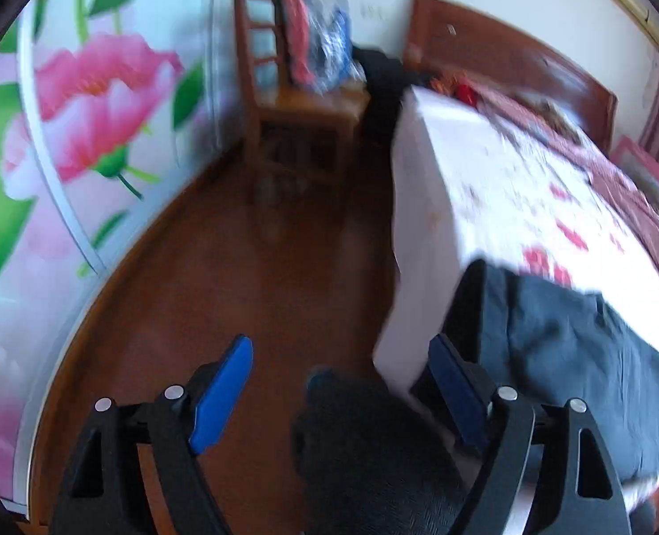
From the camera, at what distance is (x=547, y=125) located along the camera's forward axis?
3.297 feet

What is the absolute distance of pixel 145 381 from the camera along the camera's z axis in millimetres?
550

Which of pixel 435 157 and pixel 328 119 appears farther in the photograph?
pixel 328 119

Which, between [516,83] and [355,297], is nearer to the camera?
[355,297]

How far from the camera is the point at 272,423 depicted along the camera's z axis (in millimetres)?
563

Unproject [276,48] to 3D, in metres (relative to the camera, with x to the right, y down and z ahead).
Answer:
(-0.210, -0.828, 0.772)

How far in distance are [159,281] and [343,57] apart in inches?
41.37

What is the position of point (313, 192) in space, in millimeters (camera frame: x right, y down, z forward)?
(-71, -326, 1164)

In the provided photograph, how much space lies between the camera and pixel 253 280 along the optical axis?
821 mm

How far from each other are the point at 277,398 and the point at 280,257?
1.507ft

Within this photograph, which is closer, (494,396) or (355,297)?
(494,396)

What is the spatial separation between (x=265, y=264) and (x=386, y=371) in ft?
1.981

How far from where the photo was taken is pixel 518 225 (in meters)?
0.358

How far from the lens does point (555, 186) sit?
55.8cm

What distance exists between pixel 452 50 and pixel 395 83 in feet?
2.133

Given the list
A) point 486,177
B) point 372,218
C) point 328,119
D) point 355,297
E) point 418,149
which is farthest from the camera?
point 372,218

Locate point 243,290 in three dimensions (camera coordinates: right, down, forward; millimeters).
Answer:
(-258, 68, 791)

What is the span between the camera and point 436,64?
1.250m

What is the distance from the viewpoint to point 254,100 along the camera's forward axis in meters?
0.712

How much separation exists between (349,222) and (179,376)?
805 millimetres

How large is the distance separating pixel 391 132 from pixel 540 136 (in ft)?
2.477

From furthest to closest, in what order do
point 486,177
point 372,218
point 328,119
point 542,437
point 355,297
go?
point 372,218
point 355,297
point 328,119
point 486,177
point 542,437

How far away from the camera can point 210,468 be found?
1.492 feet
